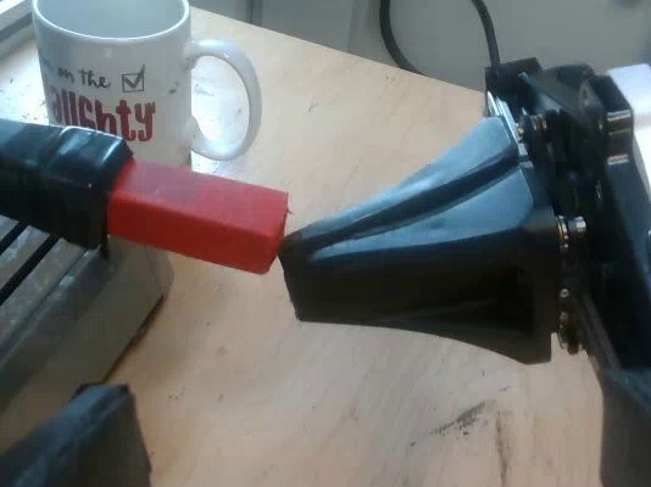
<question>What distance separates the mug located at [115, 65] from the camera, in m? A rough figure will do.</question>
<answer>Roughly 0.39 metres.</answer>
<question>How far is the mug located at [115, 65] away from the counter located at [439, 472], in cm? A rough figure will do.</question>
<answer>Roughly 26 centimetres.</answer>
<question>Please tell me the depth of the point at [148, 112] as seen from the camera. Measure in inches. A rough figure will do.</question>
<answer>Roughly 16 inches.</answer>
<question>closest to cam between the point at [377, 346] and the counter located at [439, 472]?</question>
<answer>The counter located at [439, 472].</answer>
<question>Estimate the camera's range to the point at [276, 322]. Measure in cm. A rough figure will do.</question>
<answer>Roughly 38 centimetres.</answer>
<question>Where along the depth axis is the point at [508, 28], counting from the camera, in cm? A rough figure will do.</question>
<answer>Roughly 137 centimetres.</answer>
